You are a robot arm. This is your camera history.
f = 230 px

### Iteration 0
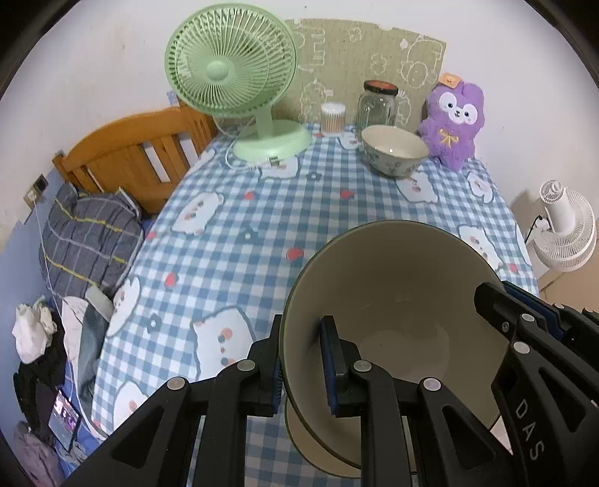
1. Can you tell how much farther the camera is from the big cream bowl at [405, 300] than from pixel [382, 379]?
6.8 cm

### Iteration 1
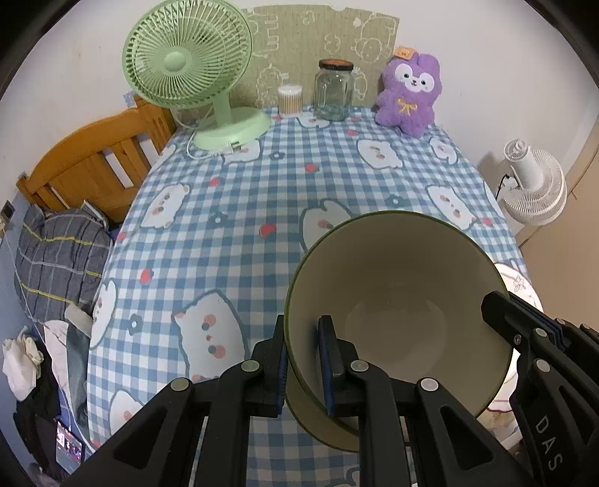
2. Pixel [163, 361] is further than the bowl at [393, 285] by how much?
6.4 cm
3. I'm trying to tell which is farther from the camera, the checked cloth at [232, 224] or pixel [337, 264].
The checked cloth at [232, 224]

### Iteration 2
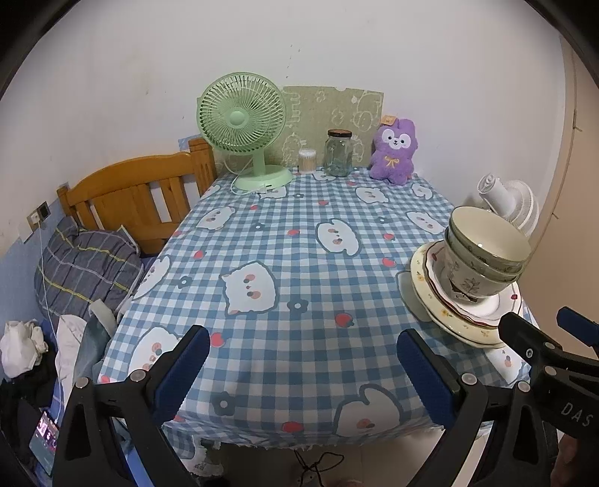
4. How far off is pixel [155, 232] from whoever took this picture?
85.3 cm
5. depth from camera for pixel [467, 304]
26.0 cm
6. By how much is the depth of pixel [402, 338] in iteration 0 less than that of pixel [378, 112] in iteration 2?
46.1 cm
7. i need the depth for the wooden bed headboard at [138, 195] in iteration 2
72.8 cm
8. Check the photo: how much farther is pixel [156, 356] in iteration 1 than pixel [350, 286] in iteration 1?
7.1 cm
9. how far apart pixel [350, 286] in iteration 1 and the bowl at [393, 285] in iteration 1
3.3 cm
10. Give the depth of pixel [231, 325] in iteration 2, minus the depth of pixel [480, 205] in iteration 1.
-4.6 cm
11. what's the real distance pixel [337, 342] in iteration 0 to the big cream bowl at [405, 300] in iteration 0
6.8 cm
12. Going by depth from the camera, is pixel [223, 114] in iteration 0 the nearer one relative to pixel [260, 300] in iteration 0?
No
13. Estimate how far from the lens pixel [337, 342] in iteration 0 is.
9.4 cm
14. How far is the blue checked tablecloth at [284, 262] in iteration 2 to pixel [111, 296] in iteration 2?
71.9 cm
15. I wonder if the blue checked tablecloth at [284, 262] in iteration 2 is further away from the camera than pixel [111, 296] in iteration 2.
No
